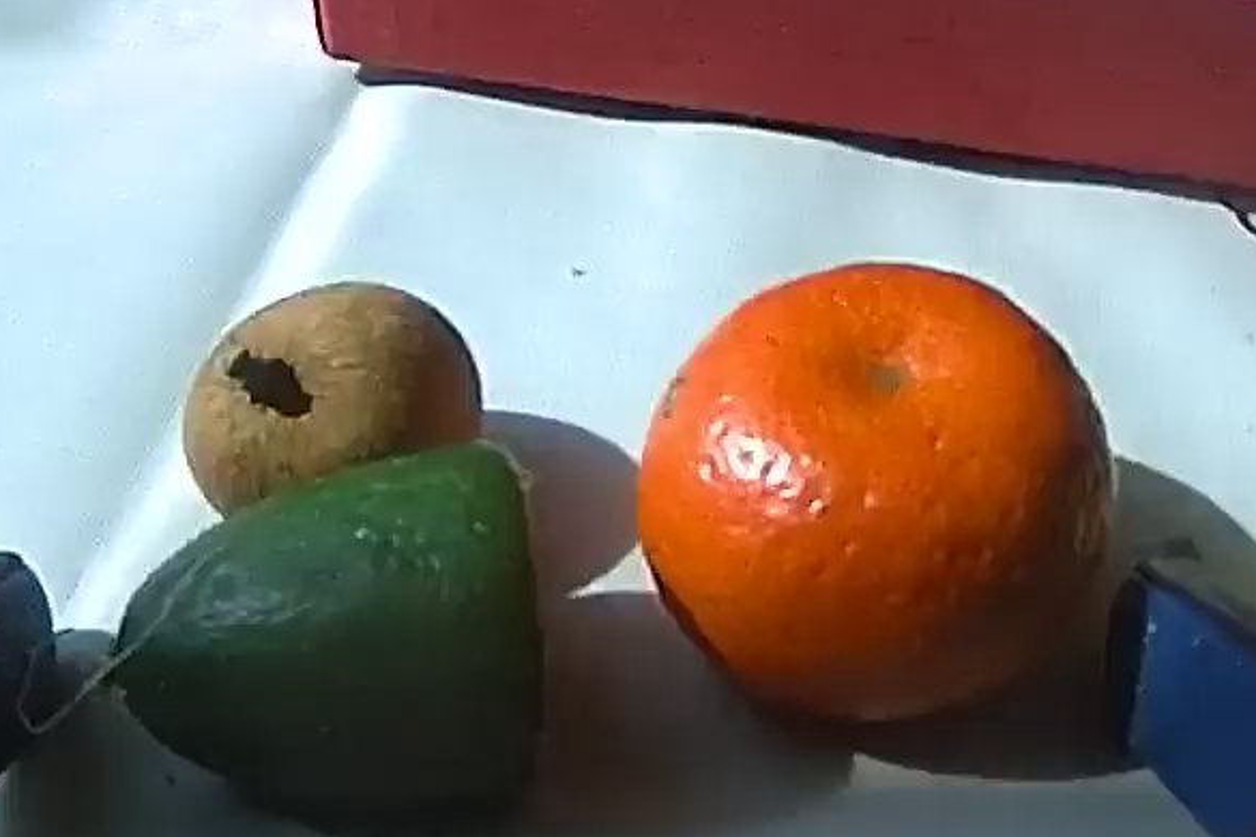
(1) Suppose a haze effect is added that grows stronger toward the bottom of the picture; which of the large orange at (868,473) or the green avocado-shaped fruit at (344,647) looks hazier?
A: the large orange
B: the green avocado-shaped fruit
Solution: B
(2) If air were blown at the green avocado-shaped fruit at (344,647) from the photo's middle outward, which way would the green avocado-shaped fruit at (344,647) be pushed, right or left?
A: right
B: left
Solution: B
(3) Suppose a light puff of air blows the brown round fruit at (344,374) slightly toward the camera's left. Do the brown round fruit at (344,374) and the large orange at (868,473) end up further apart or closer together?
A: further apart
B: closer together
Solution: A
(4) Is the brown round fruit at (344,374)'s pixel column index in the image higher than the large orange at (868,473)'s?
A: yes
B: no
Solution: B
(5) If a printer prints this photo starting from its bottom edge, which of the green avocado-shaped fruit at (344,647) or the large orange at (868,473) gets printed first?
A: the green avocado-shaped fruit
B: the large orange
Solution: A
